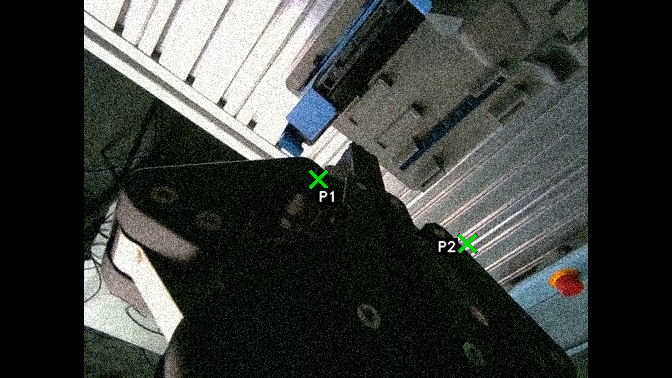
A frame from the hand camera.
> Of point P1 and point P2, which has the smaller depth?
point P1
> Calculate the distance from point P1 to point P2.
394mm
